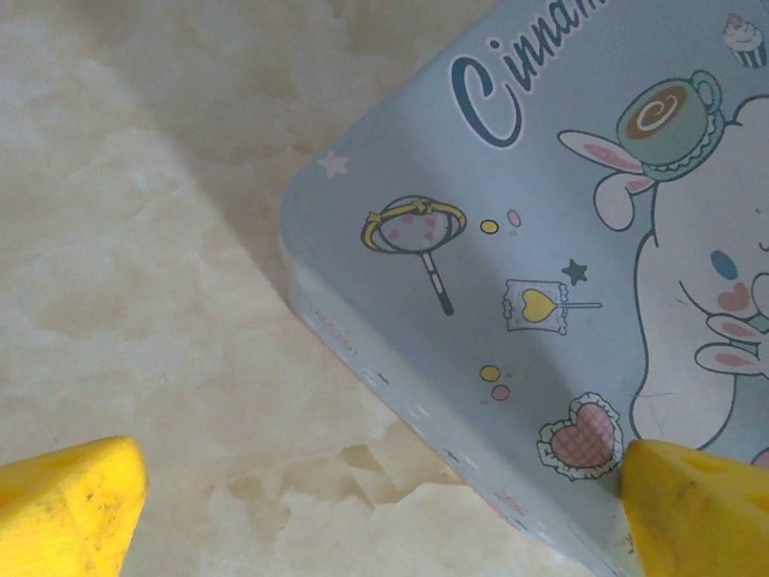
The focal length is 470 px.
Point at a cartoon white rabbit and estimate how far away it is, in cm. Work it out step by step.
Pixel: (703, 165)
Endpoints: (655, 85), (733, 393)
Apparent size = √((733 - 655)² + (393 - 85)²) = 318 px
True size ≈ 7.5 cm
Depth = focal length × true size / apparent size = 470 × 7.5 / 318 = 11.1 cm
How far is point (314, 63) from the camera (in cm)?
18.6
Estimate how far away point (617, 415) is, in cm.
9.5
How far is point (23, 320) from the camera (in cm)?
14.7
